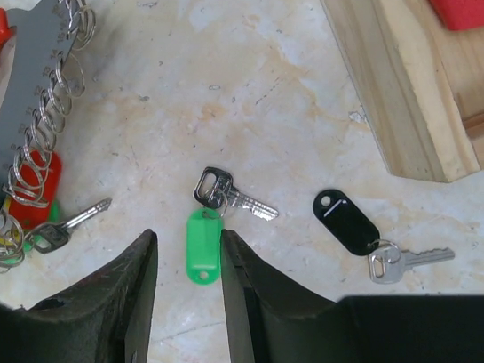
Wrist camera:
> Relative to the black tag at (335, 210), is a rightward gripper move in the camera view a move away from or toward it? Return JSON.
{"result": "toward"}
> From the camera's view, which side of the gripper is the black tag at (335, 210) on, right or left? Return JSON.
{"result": "right"}
